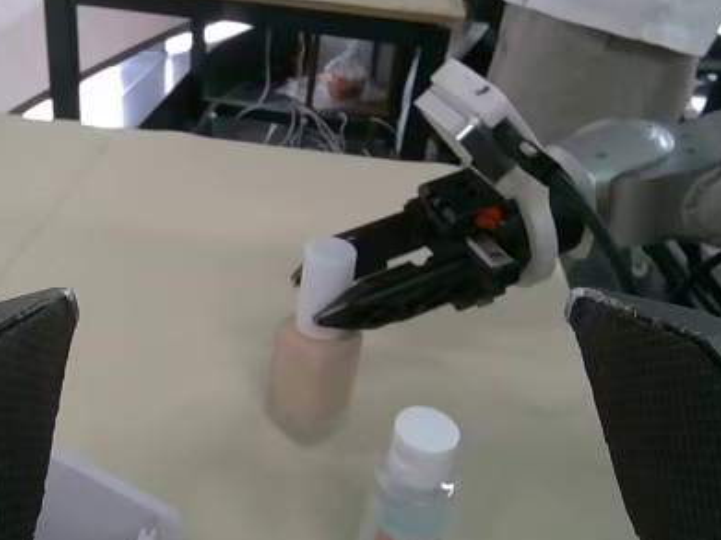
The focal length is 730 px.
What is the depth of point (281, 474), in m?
0.373
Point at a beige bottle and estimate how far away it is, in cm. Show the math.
Pixel: (316, 360)
Edges: (277, 332), (360, 349)
Size in pixels = √((360 - 277)² + (349 - 332)²) = 85 px
Physical size ≈ 4.4 cm
Distance from the camera = focal length · physical size / size in pixels = 730 · 4.4 / 85 = 37.8 cm
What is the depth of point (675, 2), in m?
0.929
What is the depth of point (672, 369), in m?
0.079
